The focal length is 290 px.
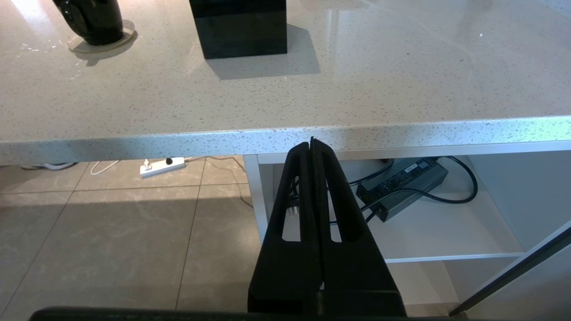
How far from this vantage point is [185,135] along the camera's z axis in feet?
1.049

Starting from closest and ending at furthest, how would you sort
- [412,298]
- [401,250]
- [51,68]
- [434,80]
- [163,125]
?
[163,125] → [434,80] → [51,68] → [401,250] → [412,298]

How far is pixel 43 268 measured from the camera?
1.083 m

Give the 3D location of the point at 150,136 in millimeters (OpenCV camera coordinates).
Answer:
(-155, -28, 320)

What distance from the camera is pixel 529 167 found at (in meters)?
0.607

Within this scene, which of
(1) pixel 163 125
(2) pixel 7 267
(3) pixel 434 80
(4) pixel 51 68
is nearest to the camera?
(1) pixel 163 125

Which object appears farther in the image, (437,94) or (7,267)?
(7,267)

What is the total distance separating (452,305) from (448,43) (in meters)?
0.863

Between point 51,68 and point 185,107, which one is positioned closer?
point 185,107

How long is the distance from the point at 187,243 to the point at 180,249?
0.110ft

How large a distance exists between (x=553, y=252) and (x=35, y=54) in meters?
1.006

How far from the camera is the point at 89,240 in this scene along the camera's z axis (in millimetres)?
1141

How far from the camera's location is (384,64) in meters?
0.410

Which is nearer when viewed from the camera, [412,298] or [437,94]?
[437,94]

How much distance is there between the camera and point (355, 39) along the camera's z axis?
46.1cm

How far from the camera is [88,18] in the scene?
43.4 cm

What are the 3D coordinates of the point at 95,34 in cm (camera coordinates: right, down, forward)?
(-30.8, -20.3, 45.4)

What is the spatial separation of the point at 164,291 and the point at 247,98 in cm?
92.6

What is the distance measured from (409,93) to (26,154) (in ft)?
1.524

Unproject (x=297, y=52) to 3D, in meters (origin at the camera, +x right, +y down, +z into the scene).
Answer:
(0.014, -0.165, 0.437)

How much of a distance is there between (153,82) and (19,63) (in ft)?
0.806

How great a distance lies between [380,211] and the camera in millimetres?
637

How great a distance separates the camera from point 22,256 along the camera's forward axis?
1118 mm
